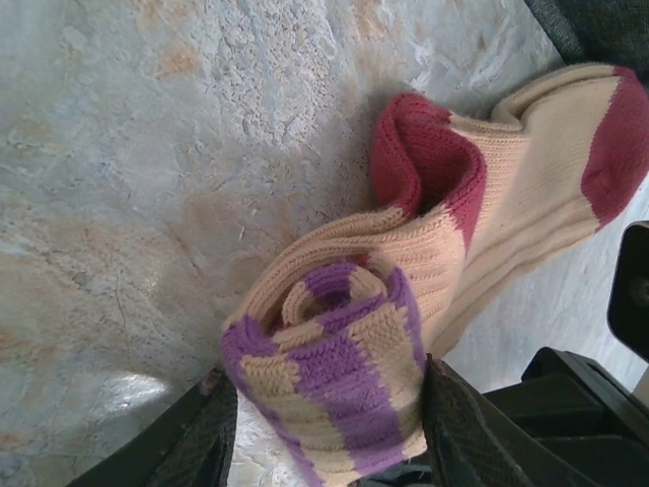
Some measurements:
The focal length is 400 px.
Measured against the claw, the peach knit sock at 435,244 lies right.
From the lens, the peach knit sock at 435,244 is about 0.093m away.
